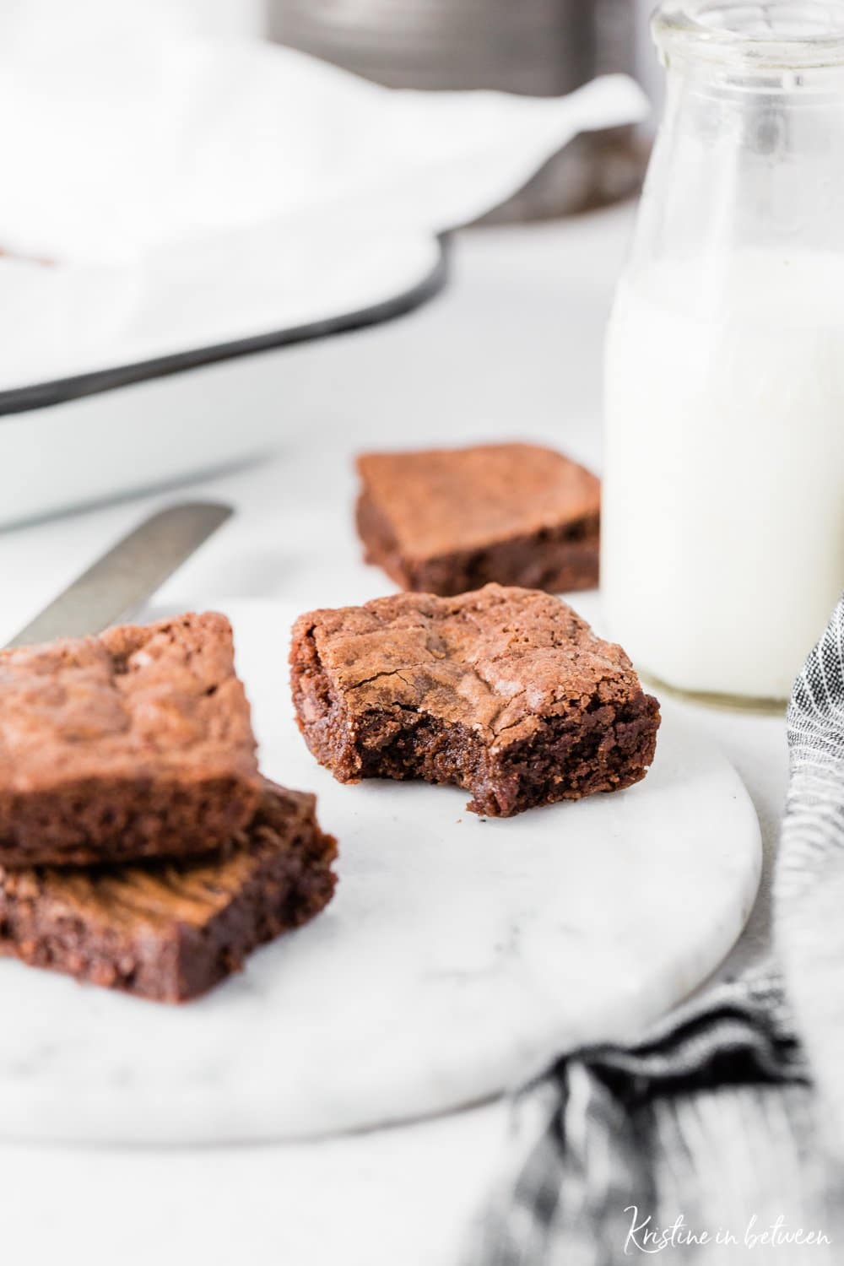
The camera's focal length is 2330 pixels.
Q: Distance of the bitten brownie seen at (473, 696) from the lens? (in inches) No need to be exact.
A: 18
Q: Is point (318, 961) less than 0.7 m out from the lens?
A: yes
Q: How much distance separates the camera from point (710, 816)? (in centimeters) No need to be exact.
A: 45
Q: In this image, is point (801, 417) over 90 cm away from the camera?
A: no
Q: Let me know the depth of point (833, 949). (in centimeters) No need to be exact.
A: 39
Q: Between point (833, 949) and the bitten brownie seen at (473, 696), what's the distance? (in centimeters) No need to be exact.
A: 9
